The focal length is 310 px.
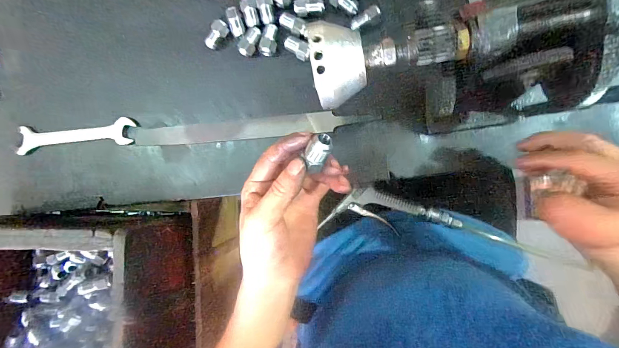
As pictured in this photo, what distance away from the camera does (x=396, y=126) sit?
0.348 m

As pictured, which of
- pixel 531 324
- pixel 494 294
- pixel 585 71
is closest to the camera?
pixel 585 71

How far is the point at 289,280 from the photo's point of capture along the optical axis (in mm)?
270

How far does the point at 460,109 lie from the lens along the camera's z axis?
0.332 metres

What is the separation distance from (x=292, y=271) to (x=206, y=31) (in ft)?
0.965

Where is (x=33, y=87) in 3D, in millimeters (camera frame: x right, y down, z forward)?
(-366, -115, 412)

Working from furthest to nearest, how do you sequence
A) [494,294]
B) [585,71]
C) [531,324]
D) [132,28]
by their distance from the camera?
1. [132,28]
2. [494,294]
3. [531,324]
4. [585,71]

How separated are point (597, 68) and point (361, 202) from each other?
1.020ft

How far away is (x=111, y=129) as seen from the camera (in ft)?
1.317

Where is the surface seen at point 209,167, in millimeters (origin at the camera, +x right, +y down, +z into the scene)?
(-125, -8, 390)

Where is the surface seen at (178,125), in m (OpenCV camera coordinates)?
(-0.164, -0.061, 0.389)

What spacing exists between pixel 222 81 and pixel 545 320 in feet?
1.401

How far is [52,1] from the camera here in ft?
1.294

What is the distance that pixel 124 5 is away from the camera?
38.3 cm

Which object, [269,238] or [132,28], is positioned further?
[132,28]

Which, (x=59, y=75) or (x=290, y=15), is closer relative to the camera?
(x=290, y=15)

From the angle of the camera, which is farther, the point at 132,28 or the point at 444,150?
the point at 132,28

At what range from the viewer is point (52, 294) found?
42.4 centimetres

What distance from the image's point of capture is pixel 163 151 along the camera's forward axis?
0.394 m

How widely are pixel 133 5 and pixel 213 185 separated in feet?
0.795

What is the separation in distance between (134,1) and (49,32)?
12.3 centimetres

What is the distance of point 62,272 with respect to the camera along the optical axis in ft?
1.382

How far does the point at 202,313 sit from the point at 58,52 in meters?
0.406
